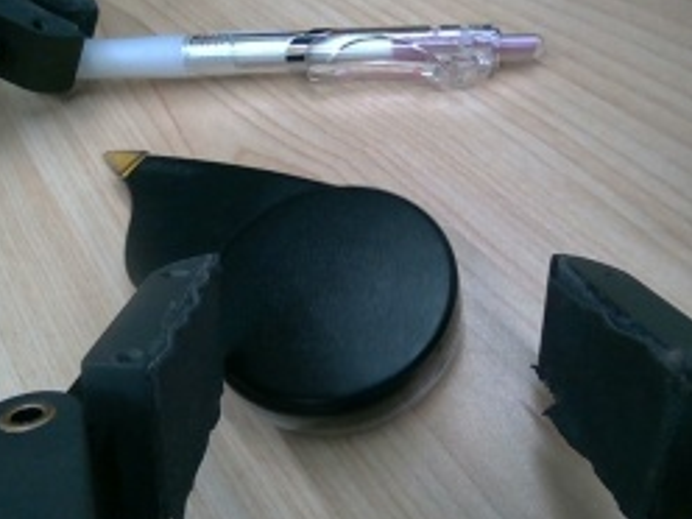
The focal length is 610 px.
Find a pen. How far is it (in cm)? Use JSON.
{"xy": [447, 57], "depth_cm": 15.7}
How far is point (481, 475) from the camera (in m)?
0.104
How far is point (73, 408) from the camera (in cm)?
6.3
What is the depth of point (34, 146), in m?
0.179
